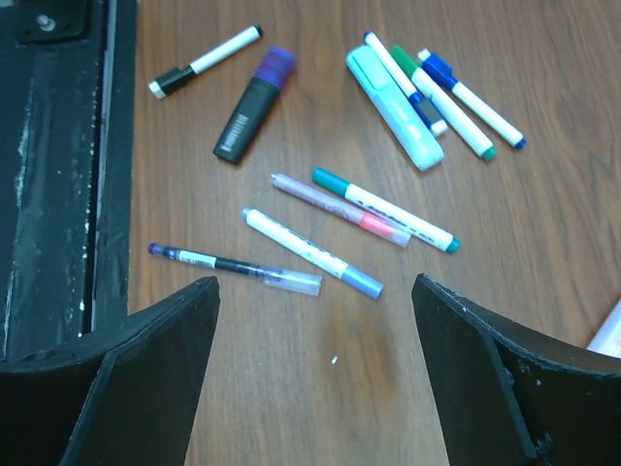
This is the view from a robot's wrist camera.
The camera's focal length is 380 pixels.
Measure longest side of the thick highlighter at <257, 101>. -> Around 10.5cm long.
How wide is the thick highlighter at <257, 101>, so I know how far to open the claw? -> Maybe 2.5cm.
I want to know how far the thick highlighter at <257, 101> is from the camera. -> The camera is 31.3cm from the thick highlighter at <257, 101>.
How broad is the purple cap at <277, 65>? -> Approximately 2.4cm.
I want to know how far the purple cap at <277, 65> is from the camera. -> Its depth is about 31.7cm.
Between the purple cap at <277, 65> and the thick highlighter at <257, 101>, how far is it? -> That's roughly 3.5cm.
